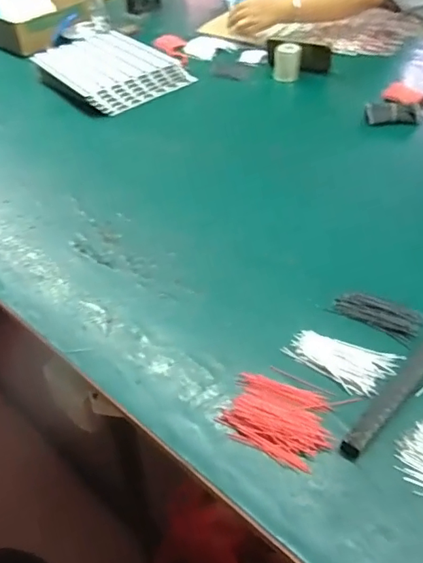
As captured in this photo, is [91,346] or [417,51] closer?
[91,346]

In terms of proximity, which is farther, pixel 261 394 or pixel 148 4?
pixel 148 4

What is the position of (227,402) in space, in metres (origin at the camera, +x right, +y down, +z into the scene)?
(0.017, 0.137, 0.560)

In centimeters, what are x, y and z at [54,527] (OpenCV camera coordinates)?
(-38.6, 61.0, 115.0)

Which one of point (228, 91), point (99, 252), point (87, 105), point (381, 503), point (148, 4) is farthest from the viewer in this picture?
point (148, 4)

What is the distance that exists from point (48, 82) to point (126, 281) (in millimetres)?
781

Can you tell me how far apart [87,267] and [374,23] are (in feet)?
3.763

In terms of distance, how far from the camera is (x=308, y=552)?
1.454 ft

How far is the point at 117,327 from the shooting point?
0.651 metres

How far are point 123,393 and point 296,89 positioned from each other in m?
0.922

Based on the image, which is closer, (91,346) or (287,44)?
(91,346)

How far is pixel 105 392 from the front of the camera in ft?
1.891

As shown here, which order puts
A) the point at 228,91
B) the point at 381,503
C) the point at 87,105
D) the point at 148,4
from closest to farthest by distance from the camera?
the point at 381,503 → the point at 87,105 → the point at 228,91 → the point at 148,4

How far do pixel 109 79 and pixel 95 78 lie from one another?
0.101ft

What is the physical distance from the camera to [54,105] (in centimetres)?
118.0

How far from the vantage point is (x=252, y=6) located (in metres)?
1.321

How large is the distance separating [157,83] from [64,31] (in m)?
0.479

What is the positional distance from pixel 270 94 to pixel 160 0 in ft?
2.454

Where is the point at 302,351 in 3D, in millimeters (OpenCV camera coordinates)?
(107, 86, 612)

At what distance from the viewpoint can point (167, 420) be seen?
0.538 metres

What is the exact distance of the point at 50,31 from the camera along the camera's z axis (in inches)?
56.65

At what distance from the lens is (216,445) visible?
0.518 m

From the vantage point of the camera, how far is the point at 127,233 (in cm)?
80.4
